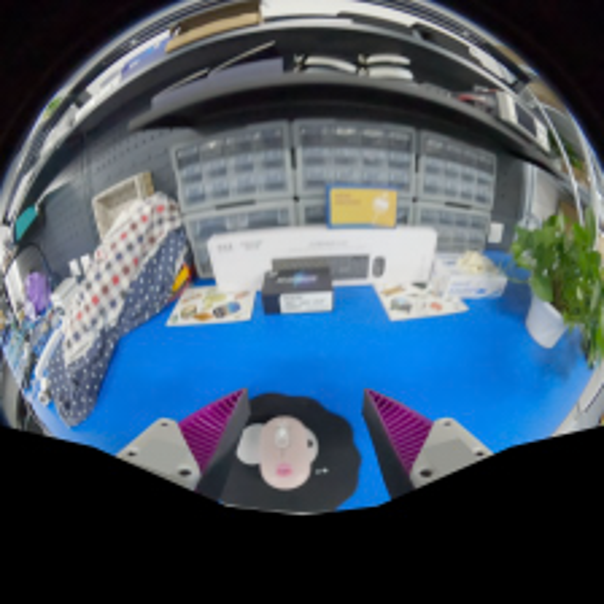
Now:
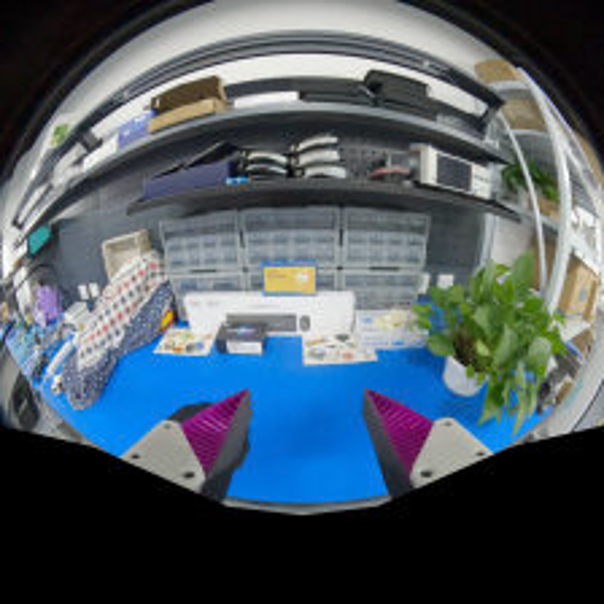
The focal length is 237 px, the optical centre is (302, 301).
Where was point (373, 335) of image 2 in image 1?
[461, 280]
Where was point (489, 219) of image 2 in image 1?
[529, 174]
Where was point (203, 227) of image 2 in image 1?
[236, 145]
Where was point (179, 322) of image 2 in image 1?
[198, 280]
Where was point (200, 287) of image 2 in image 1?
[230, 227]
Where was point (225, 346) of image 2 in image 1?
[277, 303]
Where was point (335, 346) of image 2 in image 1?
[417, 295]
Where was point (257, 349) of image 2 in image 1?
[326, 302]
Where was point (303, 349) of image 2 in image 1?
[381, 299]
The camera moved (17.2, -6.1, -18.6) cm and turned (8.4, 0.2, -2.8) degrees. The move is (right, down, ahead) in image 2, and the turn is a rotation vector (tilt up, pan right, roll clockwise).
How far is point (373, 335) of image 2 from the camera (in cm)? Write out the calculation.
Same point in image 1: (461, 280)
Lens distortion: too large to triangulate
Estimated depth ~ 65.1 cm
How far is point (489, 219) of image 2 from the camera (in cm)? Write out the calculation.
Same point in image 1: (529, 174)
Lens distortion: too large to triangulate
Estimated depth ~ 72.3 cm
